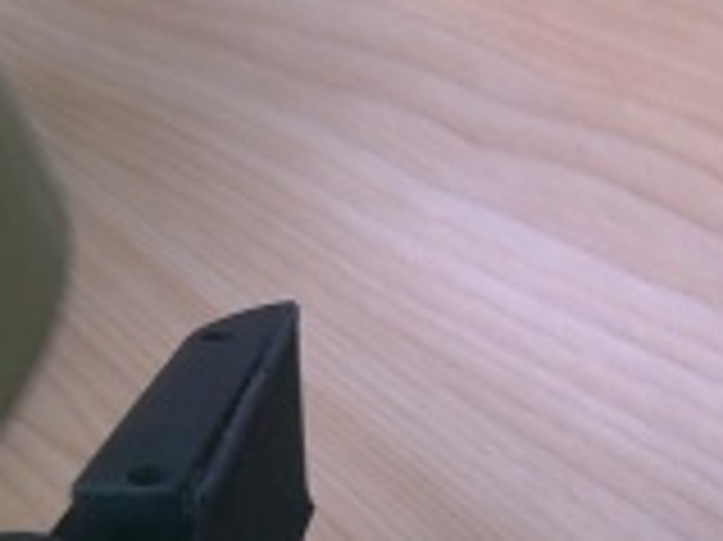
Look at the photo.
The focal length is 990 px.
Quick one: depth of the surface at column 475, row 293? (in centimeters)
20.5 centimeters
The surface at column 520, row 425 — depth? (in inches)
7.2 inches
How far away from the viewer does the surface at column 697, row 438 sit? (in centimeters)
17.4 centimeters
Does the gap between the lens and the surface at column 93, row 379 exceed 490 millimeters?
no
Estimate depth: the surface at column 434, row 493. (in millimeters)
179 millimeters
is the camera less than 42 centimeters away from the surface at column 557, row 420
yes
